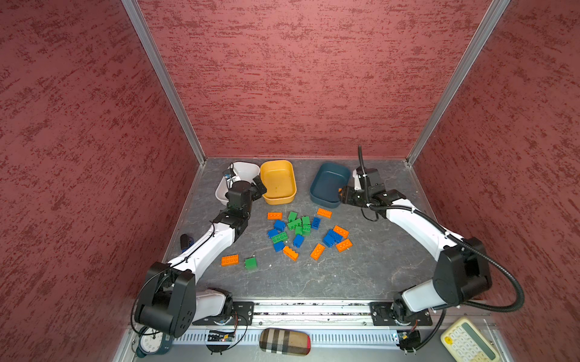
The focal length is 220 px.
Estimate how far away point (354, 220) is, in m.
0.994
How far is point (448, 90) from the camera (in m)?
0.938
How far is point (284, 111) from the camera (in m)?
1.031
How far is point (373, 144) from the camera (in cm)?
119.3
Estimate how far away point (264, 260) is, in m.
0.877
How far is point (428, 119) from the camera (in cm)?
107.4
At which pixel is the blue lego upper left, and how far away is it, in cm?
(279, 225), 95.9 cm
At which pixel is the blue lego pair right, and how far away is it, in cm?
(331, 238), 91.3 cm
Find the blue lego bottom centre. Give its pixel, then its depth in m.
(298, 240), 0.931 m
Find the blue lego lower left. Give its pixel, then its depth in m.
(278, 247), 0.909 m
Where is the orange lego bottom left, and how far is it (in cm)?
(289, 252), 87.2 cm
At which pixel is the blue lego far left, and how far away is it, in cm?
(272, 233), 94.0 cm
